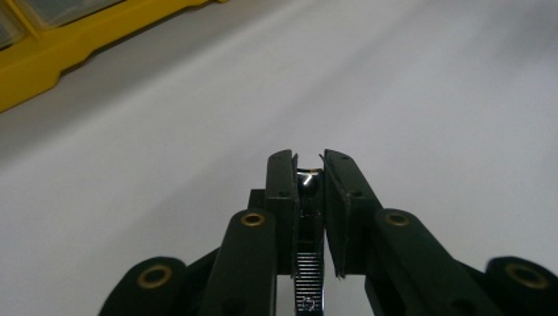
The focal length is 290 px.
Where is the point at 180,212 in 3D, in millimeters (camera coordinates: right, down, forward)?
(-52, 29, 152)

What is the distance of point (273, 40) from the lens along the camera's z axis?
0.731ft

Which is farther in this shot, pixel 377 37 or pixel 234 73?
pixel 377 37

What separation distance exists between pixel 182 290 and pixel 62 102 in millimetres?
181

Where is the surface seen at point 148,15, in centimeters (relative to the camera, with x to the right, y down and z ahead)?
(-9.4, -10.3, 20.3)

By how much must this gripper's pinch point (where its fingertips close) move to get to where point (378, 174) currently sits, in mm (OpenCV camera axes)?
(50, 2, 59)

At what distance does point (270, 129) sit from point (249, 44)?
0.080 meters

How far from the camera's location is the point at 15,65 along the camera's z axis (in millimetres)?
161

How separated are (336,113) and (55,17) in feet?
0.603

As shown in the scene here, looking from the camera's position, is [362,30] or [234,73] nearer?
[234,73]

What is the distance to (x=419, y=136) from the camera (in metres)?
0.190

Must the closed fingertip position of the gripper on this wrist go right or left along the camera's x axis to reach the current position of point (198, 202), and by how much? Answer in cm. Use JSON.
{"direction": "left", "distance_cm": 5.4}

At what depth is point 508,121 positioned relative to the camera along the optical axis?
0.203 m

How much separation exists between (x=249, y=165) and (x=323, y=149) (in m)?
0.047

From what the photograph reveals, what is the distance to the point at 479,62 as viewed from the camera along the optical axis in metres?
0.231

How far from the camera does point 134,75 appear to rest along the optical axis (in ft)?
0.635

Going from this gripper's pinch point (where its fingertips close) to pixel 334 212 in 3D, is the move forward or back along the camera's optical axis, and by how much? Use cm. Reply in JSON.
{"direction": "back", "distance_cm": 3.1}

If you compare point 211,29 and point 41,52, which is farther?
point 211,29

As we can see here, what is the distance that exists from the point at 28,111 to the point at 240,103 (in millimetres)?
129

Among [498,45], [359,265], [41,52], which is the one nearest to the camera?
[359,265]

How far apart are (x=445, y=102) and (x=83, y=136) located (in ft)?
0.794

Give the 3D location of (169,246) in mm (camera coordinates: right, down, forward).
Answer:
(-55, 44, 143)

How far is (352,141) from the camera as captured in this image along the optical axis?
183 mm

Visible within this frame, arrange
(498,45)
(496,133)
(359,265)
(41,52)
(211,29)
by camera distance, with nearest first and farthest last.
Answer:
(359,265), (41,52), (496,133), (211,29), (498,45)

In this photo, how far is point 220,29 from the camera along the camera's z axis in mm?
223

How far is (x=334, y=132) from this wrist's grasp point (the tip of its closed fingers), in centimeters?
8.0

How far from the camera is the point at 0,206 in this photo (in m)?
0.145
